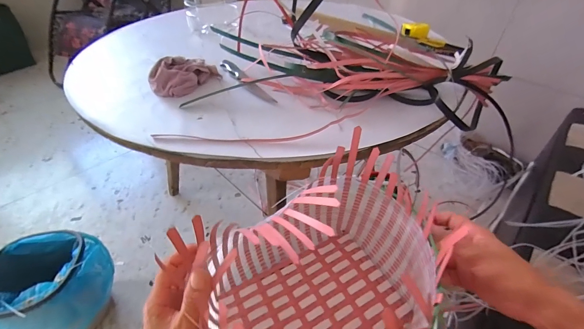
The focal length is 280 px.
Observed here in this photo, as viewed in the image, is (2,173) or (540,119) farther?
(2,173)

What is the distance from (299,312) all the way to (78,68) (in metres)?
0.77

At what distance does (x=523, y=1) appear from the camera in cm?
120.2

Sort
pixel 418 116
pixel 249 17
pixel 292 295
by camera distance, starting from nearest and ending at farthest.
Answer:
pixel 292 295 → pixel 418 116 → pixel 249 17

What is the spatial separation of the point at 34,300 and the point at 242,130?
637mm

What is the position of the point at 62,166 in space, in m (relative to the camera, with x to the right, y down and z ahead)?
(-1.118, 0.010, 1.379)

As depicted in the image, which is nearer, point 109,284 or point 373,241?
point 373,241

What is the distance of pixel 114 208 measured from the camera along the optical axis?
3.881 feet

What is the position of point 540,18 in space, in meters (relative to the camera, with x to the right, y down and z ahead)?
(1.063, -0.624, 1.207)

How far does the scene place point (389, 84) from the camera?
57.7 cm

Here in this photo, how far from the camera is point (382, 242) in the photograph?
0.47 metres

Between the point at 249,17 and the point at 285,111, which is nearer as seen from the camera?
the point at 285,111

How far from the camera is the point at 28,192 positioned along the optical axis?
49.70 inches

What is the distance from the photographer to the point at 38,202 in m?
1.21

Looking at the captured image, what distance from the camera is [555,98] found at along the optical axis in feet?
3.70

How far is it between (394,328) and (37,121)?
198.4 cm

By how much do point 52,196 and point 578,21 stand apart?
2.30 metres

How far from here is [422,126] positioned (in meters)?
0.54

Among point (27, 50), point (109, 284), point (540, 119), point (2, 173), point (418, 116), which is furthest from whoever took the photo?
point (27, 50)

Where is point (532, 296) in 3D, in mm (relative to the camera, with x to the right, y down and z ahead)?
(231, 126, 271)

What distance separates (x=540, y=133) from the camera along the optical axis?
3.919 feet

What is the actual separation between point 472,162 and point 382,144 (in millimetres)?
999

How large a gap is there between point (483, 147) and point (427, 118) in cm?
104.5
